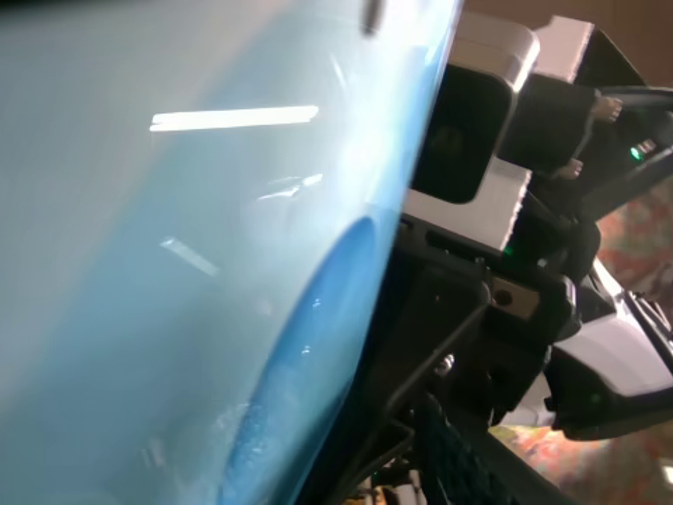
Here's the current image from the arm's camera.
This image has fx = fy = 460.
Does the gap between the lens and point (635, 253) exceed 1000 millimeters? Yes.
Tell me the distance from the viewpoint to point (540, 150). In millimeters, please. 115 millimeters.
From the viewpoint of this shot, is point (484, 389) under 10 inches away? Yes.
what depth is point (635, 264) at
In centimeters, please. 237.5 centimeters.
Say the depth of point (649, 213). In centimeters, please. 229.4 centimeters.
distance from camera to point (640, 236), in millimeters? 2323 millimeters.
